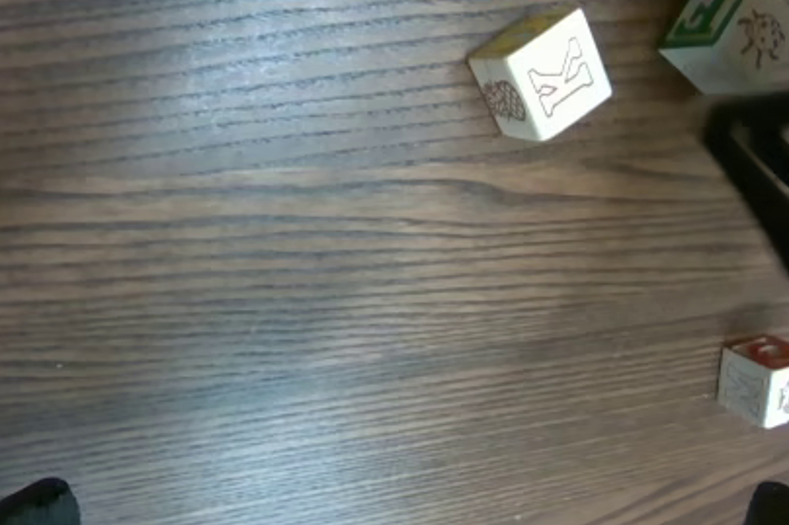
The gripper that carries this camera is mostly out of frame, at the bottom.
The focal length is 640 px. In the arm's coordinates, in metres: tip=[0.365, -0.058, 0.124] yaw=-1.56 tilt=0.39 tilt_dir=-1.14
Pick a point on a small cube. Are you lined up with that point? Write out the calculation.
Small cube: at (731, 40)
Spot straight below the gripper: (260, 280)
Error right in the picture ≈ 0.159 m
Error up in the picture ≈ 0.081 m
Picture right, in the arm's axes = (cos(yaw), sin(yaw)) = (cos(-1.56), sin(-1.56)) = (0.011, -1.000)
Picture up, in the arm's axes = (-sin(yaw), cos(yaw)) = (1.000, 0.011)
Move = error right * picture right + error up * picture up = 0.159 * (0.011, -1.000) + 0.081 * (1.000, 0.011) = (0.083, -0.158) m
Target = tip + move = (0.365, -0.058) + (0.083, -0.158) = (0.448, -0.216) m
Length of the move = sqrt(0.083^2 + (-0.158)^2) = 0.178 m
Lined up (within 0.02 m)? 0.178 >= 0.02, so no
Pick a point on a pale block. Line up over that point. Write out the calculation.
Pale block: at (770, 369)
Spot straight below the gripper: (260, 280)
Error right in the picture ≈ 0.217 m
Error up in the picture ≈ -0.053 m
Picture right, in the arm's axes = (cos(yaw), sin(yaw)) = (cos(-1.56), sin(-1.56)) = (0.011, -1.000)
Picture up, in the arm's axes = (-sin(yaw), cos(yaw)) = (1.000, 0.011)
Move = error right * picture right + error up * picture up = 0.217 * (0.011, -1.000) + (-0.053) * (1.000, 0.011) = (-0.051, -0.218) m
Target = tip + move = (0.365, -0.058) + (-0.051, -0.218) = (0.314, -0.276) m
Length of the move = sqrt((-0.051)^2 + (-0.218)^2) = 0.224 m
Lined up before moving (within 0.02 m)? 0.224 >= 0.02, so no
